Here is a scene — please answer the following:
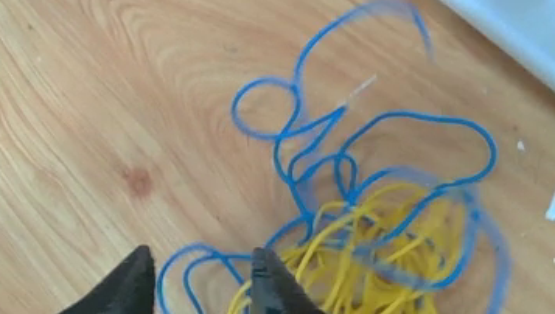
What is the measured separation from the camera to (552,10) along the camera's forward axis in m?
0.246

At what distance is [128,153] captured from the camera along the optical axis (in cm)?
30.7

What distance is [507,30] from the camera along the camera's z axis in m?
0.257

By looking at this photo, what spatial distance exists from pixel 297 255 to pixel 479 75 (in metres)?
0.109

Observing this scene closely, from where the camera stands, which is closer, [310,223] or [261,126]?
[310,223]

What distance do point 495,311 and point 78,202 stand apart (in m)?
0.183

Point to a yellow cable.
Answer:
(373, 277)

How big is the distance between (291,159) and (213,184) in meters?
0.036

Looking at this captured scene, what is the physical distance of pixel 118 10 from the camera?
342 millimetres

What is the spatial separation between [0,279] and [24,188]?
0.044 meters

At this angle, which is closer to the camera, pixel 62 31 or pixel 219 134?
pixel 219 134

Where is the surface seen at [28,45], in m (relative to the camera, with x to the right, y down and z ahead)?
(-0.131, -0.058, 0.344)

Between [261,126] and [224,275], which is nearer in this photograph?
[224,275]

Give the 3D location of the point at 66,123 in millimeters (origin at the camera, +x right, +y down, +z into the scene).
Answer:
(-104, -16, 321)

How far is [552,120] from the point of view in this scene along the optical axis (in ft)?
0.907

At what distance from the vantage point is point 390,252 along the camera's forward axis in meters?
0.266

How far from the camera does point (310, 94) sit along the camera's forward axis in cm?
30.2

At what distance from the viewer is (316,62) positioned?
12.10 inches
